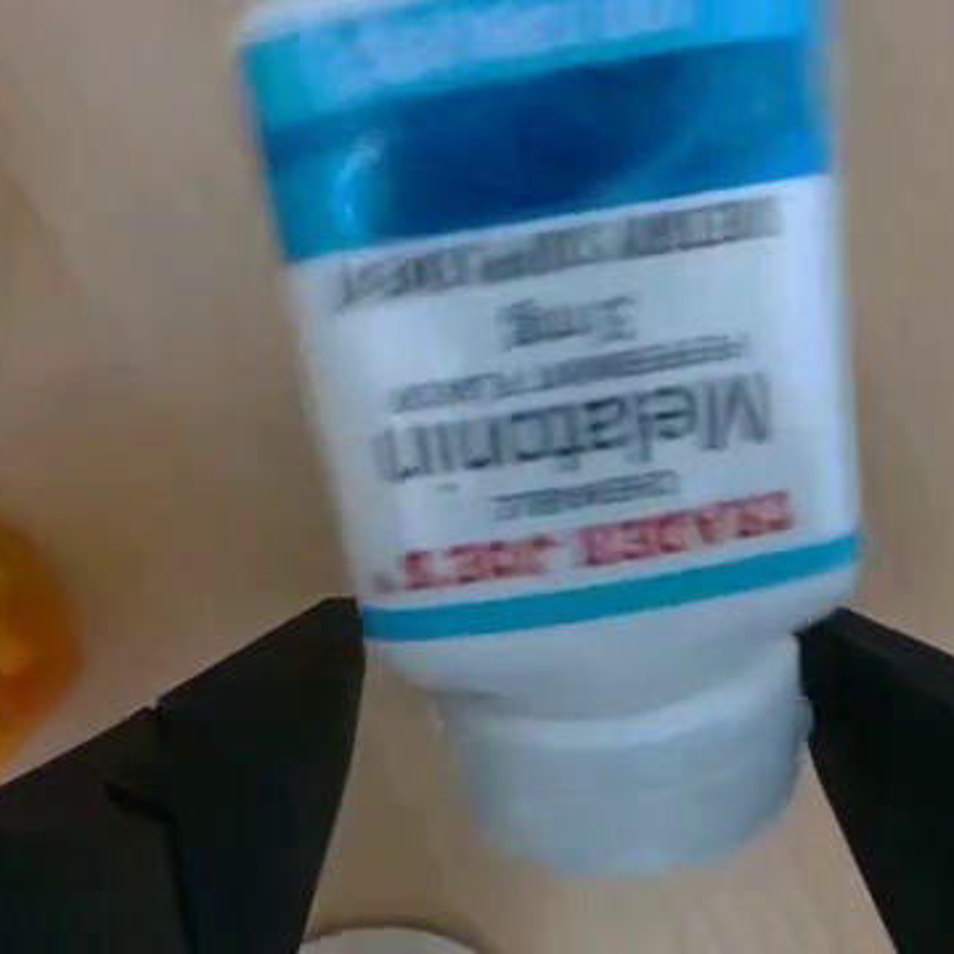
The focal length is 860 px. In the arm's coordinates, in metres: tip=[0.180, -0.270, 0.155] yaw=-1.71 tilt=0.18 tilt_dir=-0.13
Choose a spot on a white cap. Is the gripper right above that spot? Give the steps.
White cap: at (637, 793)
Spot straight below the gripper: (587, 629)
Gap right in the image ≈ 0.003 m
Gap up in the image ≈ -0.009 m
Image right, in the arm's axes = (cos(yaw), sin(yaw)) = (cos(-1.71), sin(-1.71)) = (-0.139, -0.990)
Image up, in the arm's axes = (-sin(yaw), cos(yaw)) = (0.990, -0.139)
Move = gap right * image right + gap up * image up = 0.003 * (-0.139, -0.990) + (-0.009) * (0.990, -0.139) = (-0.009, -0.002) m
Goal = tip + move = (0.180, -0.270) + (-0.009, -0.002) = (0.171, -0.272) m
Length of the move = sqrt((-0.009)^2 + (-0.002)^2) = 0.009 m
Lined up (within 0.02 m)? 0.009 < 0.02, so yes
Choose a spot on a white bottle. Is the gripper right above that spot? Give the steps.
White bottle: at (549, 184)
Spot straight below the gripper: (587, 629)
Gap right in the image ≈ -0.007 m
Gap up in the image ≈ 0.050 m
Image right, in the arm's axes = (cos(yaw), sin(yaw)) = (cos(-1.71), sin(-1.71)) = (-0.139, -0.990)
Image up, in the arm's axes = (-sin(yaw), cos(yaw)) = (0.990, -0.139)
Move = gap right * image right + gap up * image up = -0.007 * (-0.139, -0.990) + 0.050 * (0.990, -0.139) = (0.050, 0.000) m
Goal = tip + move = (0.180, -0.270) + (0.050, 0.000) = (0.230, -0.270) m
Length of the move = sqrt(0.050^2 + 0.000^2) = 0.050 m
Lined up (within 0.02 m)? 0.050 >= 0.02, so no
